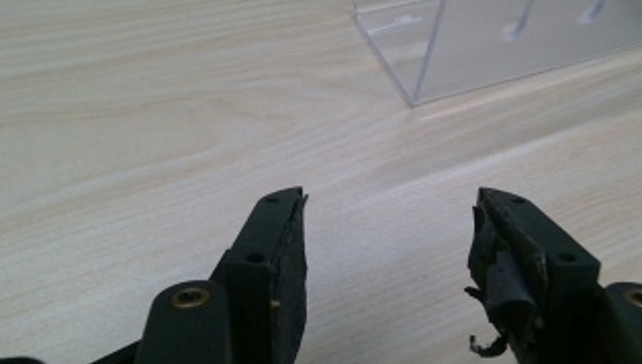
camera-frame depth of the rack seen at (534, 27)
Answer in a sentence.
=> The depth of the rack seen at (534, 27) is 17.8 centimeters.
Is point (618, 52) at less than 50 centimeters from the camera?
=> yes
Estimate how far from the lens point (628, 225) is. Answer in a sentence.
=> Seen from the camera, point (628, 225) lies at a depth of 16.5 centimeters.
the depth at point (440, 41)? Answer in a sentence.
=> The camera is separated from point (440, 41) by 16.6 centimeters.
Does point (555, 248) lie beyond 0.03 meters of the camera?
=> yes
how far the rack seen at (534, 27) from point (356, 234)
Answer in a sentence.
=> In the real scene, the rack seen at (534, 27) and point (356, 234) are separated by 11.2 centimeters, point to point.
